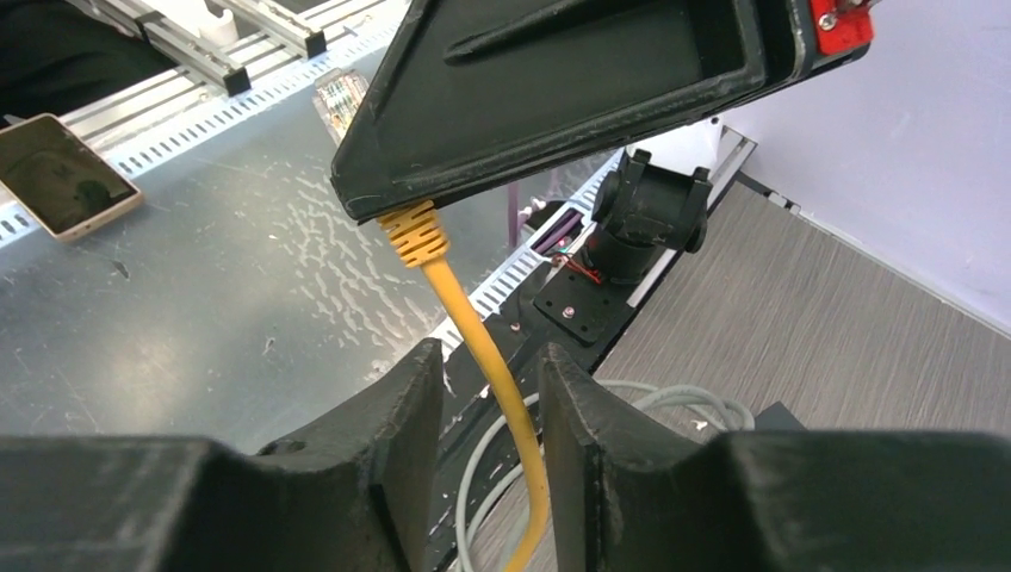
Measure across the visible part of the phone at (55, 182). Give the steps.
Real size ≈ 8.5 cm
Edge pixels: (29, 213), (87, 146)
Size in the image = √((87 − 29)² + (213 − 146)²) = 89 px
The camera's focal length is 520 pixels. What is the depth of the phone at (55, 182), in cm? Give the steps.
Distance from the camera = focal length × real size ÷ size in the image = 520 × 8.5 ÷ 89 = 49.7 cm
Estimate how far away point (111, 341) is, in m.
0.417
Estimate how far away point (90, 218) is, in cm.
46.9
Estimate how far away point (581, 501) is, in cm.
7.3
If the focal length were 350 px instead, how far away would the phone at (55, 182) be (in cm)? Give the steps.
Distance from the camera = focal length × real size ÷ size in the image = 350 × 8.5 ÷ 89 = 33.4 cm
